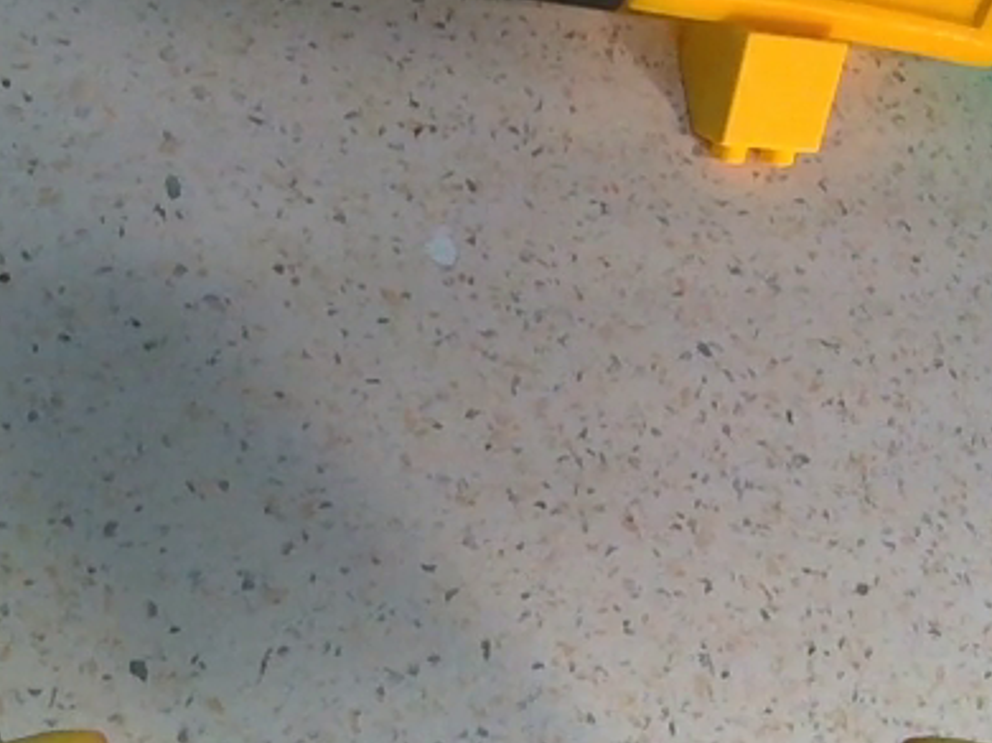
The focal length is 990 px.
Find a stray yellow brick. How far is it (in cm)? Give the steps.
Position in the image: (766, 95)
Opposite edges: (682, 81), (829, 111)
Size in the image = √((829 − 682)² + (111 − 81)²) = 150 px
Real size ≈ 4.0 cm
Distance from the camera = focal length × real size / size in the image = 990 × 4.0 / 150 = 26.4 cm
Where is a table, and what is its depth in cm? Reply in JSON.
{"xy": [438, 533], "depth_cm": 22.3}
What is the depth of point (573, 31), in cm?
27.0
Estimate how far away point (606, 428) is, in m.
0.243
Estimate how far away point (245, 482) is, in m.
0.212
